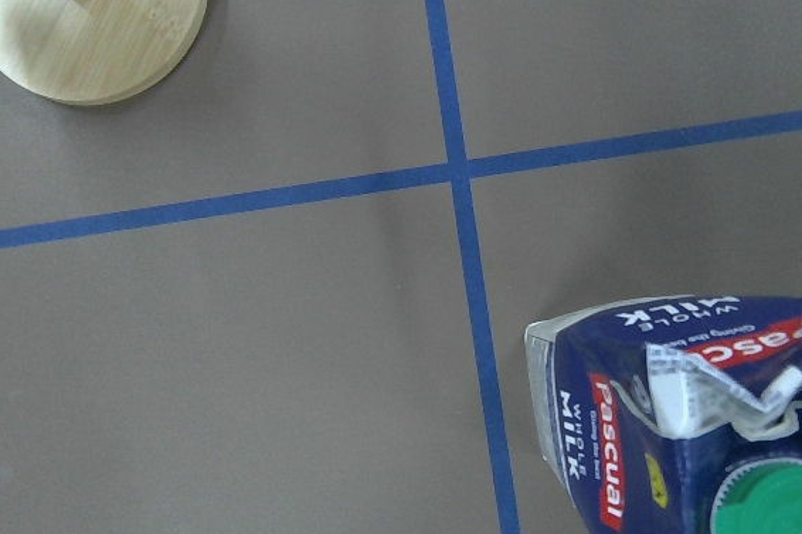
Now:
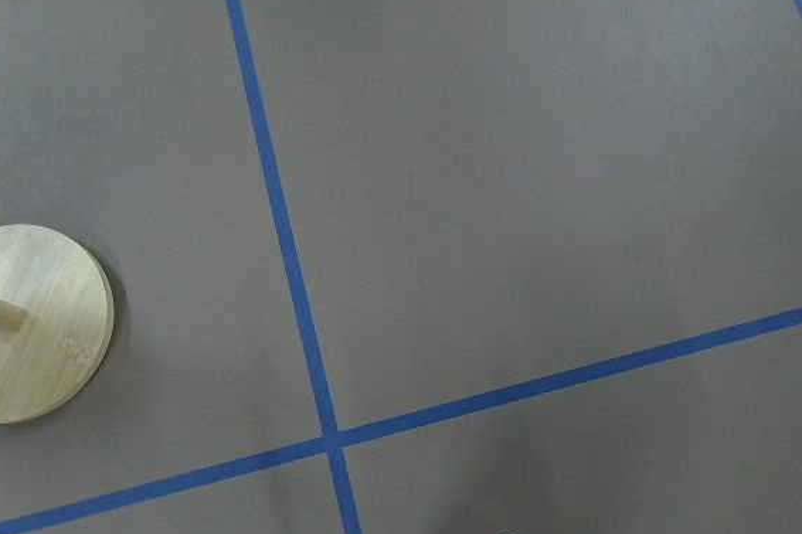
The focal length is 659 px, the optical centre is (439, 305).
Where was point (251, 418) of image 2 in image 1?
[365, 132]
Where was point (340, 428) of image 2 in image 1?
[470, 156]
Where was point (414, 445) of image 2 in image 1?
[555, 184]
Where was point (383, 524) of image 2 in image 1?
[509, 270]
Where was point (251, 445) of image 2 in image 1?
[363, 163]
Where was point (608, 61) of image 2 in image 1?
out of view
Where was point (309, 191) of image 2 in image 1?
out of view
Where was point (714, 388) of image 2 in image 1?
out of view
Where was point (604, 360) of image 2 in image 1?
[801, 109]
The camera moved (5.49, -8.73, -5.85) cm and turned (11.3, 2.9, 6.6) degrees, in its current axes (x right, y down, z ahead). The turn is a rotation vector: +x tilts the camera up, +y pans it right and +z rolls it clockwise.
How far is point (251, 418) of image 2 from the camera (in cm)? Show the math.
Same point in image 1: (365, 132)
Lens distortion: small
Without the rotation = (365, 132) rotated by (-11.3, -2.9, -6.6) degrees = (322, 276)
Disparity in y = 276 - 418 = -142 px
Pixels from centre = 276 - 305 = -29 px
Depth = (focal length × move down - pixels from centre × move ahead) / disparity = (659 × (-8.73) - (-29) × (-5.85)) / (-142) = (-5753.07 - 169.65) / (-142) = -5922.72 / (-142) = 41.7 cm
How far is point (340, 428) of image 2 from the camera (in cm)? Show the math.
Same point in image 1: (470, 156)
Lens distortion: small
Without the rotation = (470, 156) rotated by (-11.3, -2.9, -6.6) degrees = (427, 288)
Disparity in y = 288 - 428 = -140 px
Pixels from centre = 288 - 305 = -17 px
Depth = (focal length × move down - pixels from centre × move ahead) / disparity = (659 × (-8.73) - (-17) × (-5.85)) / (-140) = (-5753.07 - 99.45) / (-140) = -5852.52 / (-140) = 41.8 cm
